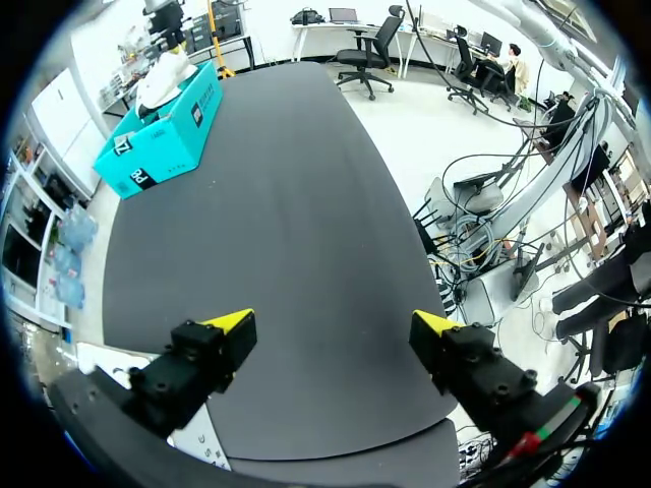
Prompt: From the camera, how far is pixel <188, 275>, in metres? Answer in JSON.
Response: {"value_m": 0.303}

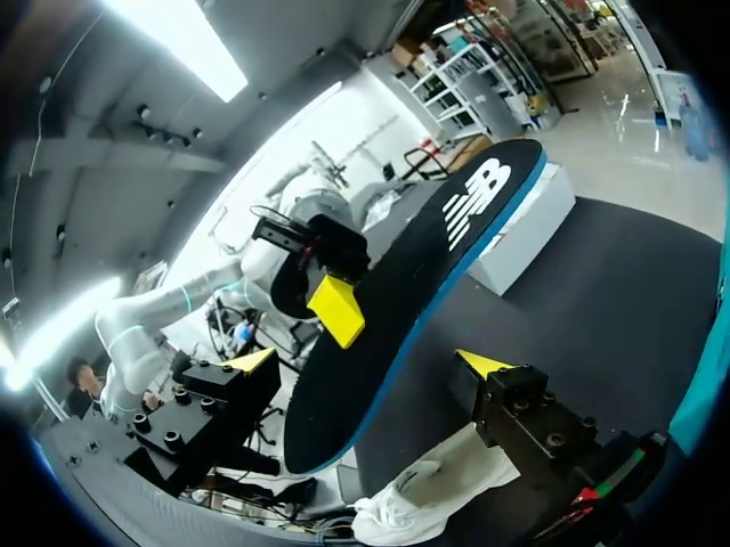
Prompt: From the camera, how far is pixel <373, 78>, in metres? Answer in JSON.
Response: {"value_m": 3.851}

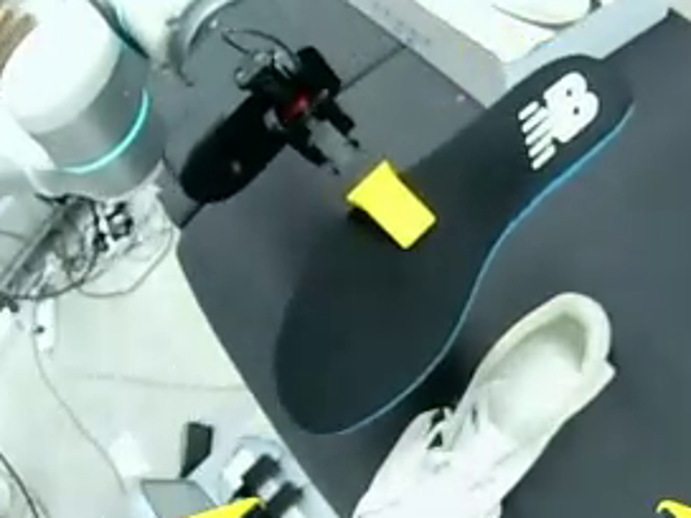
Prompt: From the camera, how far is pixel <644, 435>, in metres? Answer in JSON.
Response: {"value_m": 0.409}

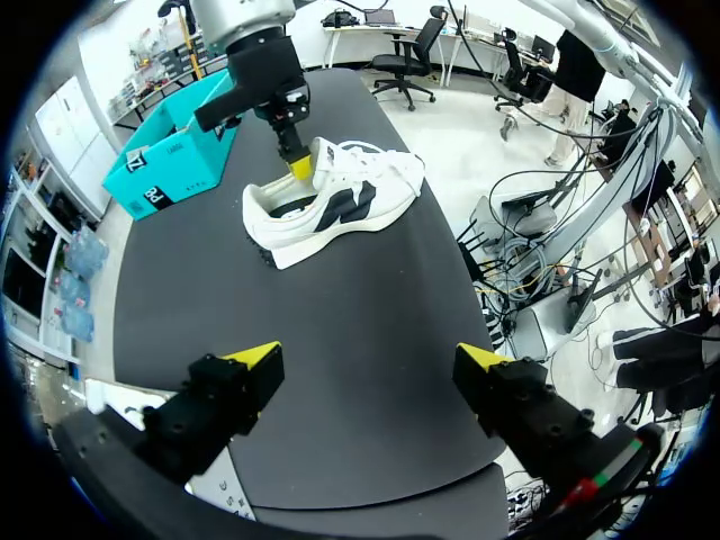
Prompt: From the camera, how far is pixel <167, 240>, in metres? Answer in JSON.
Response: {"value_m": 0.353}

